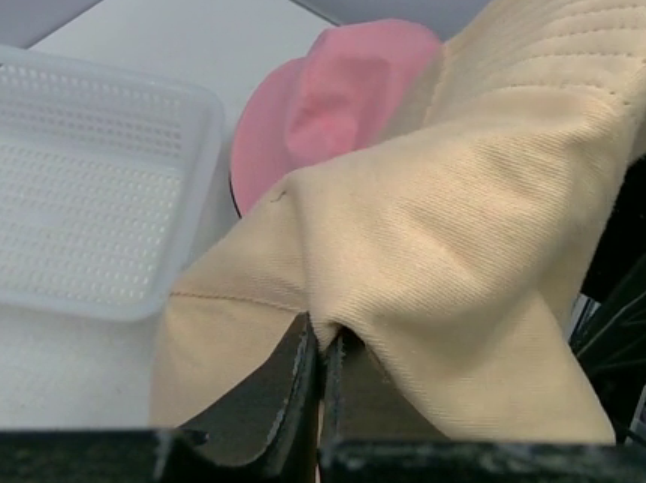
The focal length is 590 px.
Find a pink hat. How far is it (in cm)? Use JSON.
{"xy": [326, 104], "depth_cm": 46.8}
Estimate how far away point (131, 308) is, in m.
0.478
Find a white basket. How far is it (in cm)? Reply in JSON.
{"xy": [42, 179], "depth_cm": 62.7}
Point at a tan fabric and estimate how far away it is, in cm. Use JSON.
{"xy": [442, 242], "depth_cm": 13.4}
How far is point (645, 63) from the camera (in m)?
0.134
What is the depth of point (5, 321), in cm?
55.2
